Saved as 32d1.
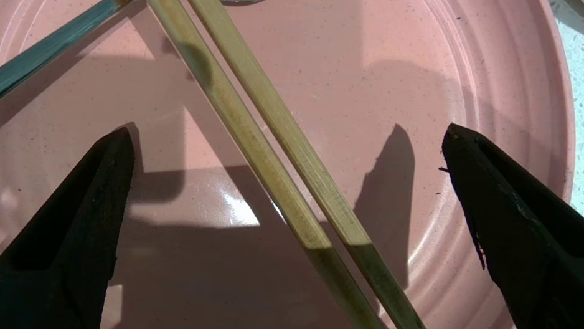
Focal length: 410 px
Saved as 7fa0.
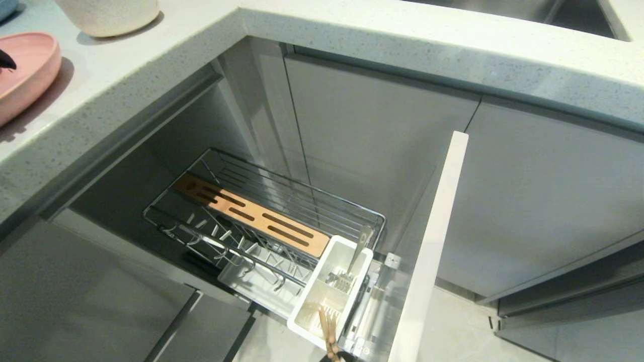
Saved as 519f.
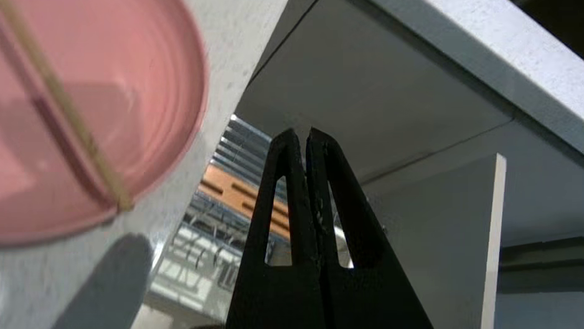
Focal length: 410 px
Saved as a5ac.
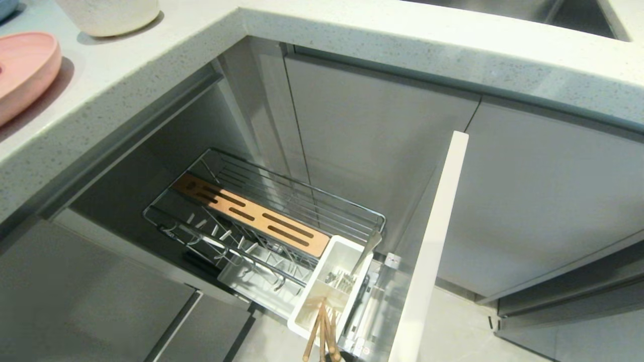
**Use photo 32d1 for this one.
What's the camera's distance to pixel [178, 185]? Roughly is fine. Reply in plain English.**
Around 5in.

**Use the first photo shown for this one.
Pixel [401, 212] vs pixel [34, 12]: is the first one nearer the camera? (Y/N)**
N

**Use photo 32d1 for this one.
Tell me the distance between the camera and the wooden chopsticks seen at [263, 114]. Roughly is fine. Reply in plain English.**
Around 4in.

